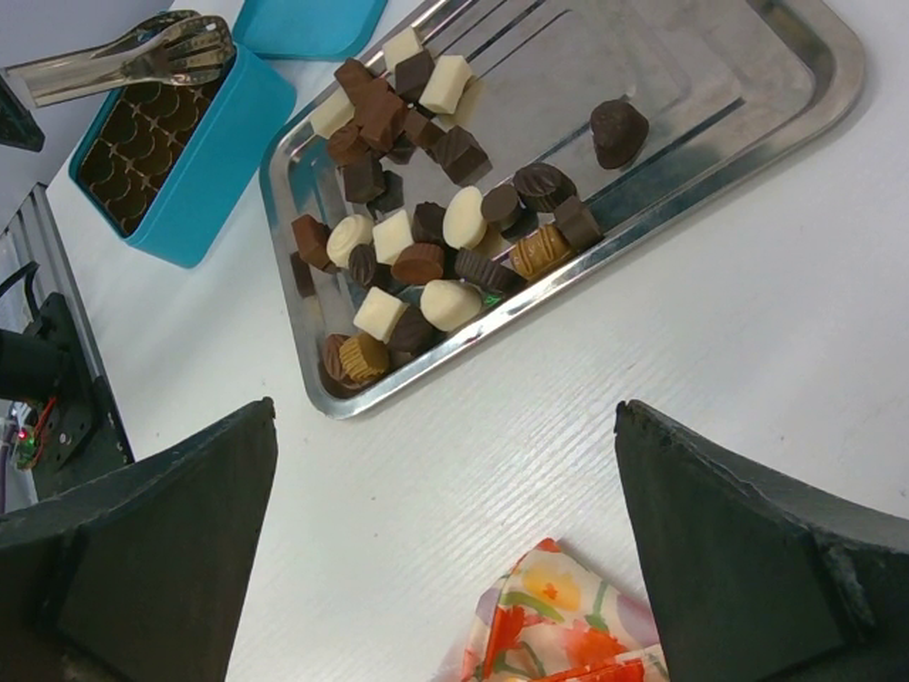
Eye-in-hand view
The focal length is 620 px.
Is the floral cloth @ <560, 631> right of the gripper or left of it? Tell me briefly.
Answer: From what I can see, right.
Report the depth value at the chocolate @ <618, 121>. Measure in cm. Tell me briefly.
Answer: Maybe 32 centimetres.
The tray @ <739, 70>: still ahead of the fingertips after they advance 50 centimetres in the direction they face?
Answer: no
